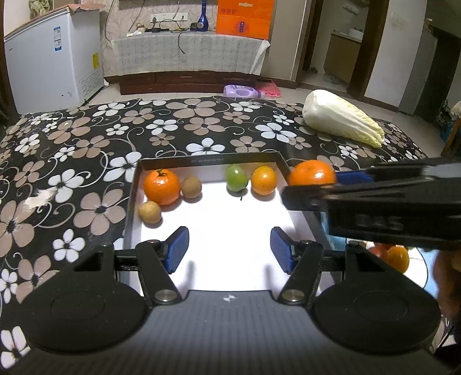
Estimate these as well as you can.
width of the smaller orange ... 3.2 centimetres
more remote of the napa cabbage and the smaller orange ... the napa cabbage
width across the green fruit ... 2.6 centimetres
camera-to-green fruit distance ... 25.3 centimetres
